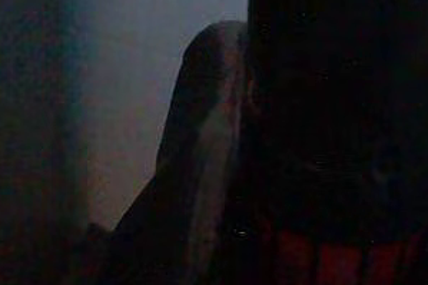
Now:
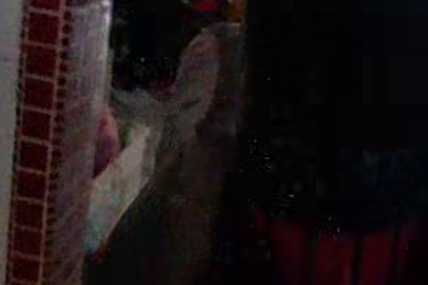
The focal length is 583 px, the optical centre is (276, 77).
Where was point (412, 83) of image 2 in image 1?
on the gripper
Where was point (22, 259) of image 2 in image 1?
hidden
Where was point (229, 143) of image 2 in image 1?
on the gripper
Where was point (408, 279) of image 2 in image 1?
on the gripper
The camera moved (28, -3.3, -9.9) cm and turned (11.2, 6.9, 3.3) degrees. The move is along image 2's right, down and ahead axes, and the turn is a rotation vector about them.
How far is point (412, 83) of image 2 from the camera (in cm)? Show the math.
In image 1: it moves with the camera, so can't triangulate
Estimated depth ≈ 5.8 cm
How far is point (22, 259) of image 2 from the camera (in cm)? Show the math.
In image 1: hidden, so can't triangulate
Estimated depth ≈ 85.1 cm
